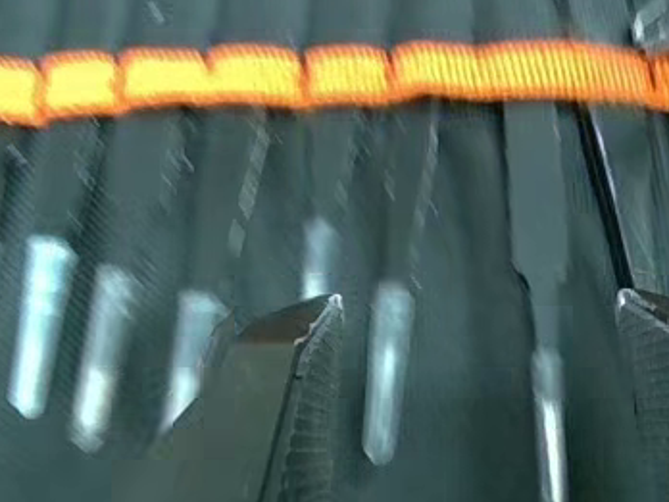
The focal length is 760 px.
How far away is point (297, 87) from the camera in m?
0.14

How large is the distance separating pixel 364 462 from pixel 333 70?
6.8cm

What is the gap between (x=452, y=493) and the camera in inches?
4.50

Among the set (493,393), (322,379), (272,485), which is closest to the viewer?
(272,485)

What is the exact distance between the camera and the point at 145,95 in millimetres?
135

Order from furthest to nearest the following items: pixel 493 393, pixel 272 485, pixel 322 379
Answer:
pixel 493 393 → pixel 322 379 → pixel 272 485

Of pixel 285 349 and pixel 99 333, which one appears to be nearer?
pixel 285 349

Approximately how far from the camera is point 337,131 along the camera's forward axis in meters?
0.13

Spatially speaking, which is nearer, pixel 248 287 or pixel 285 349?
pixel 285 349

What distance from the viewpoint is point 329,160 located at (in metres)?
0.13

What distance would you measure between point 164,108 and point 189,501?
0.09 meters

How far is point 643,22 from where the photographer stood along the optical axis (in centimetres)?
13.3

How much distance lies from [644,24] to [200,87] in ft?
0.27

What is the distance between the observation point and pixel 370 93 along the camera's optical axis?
0.14m

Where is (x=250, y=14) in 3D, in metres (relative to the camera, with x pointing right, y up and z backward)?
(-0.015, 0.044, -0.142)

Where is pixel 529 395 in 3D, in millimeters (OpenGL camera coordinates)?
(31, -23, -118)

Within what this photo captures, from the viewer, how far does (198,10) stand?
142 millimetres

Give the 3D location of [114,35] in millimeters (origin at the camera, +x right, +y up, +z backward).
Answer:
(-40, 39, -141)

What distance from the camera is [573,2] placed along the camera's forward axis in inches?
5.45

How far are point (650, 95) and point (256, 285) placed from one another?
7.8 cm

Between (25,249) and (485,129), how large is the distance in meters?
0.08
